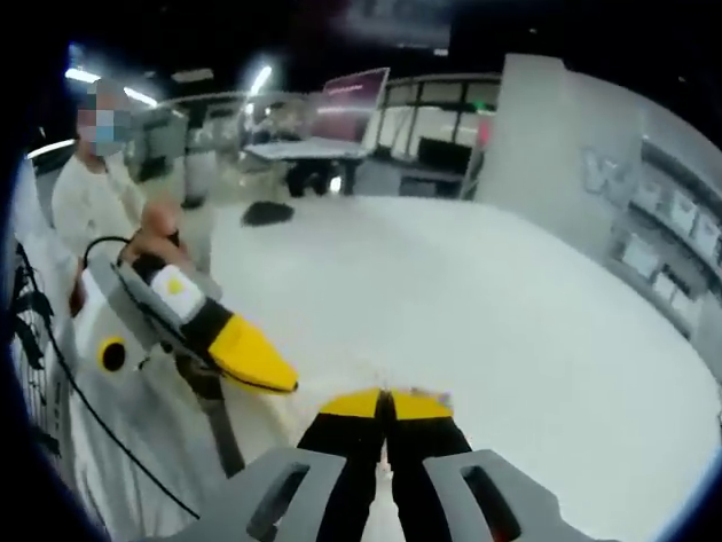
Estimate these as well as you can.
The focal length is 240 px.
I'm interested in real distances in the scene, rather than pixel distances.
Between pixel (x=260, y=256) and pixel (x=395, y=335), the distance is 219 mm.
Pixel (x=467, y=238) lies at roughly 521 mm from the camera.
From the viewpoint of this photo, pixel (x=346, y=252) is 369 mm away.
In this image, the depth of pixel (x=447, y=297) is roughly 301 mm.
The depth at pixel (x=415, y=411) is 83 mm.
The distance between the lens and pixel (x=509, y=199) is 2264 mm.
Straight-line distance, pixel (x=415, y=411) to pixel (x=467, y=238): 508 mm.
